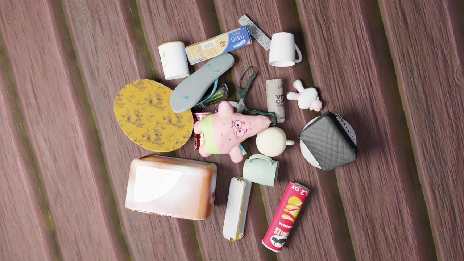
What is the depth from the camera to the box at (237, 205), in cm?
109.9
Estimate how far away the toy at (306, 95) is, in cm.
105.9
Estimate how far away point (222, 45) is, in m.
1.027
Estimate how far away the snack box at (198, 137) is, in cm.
107.8
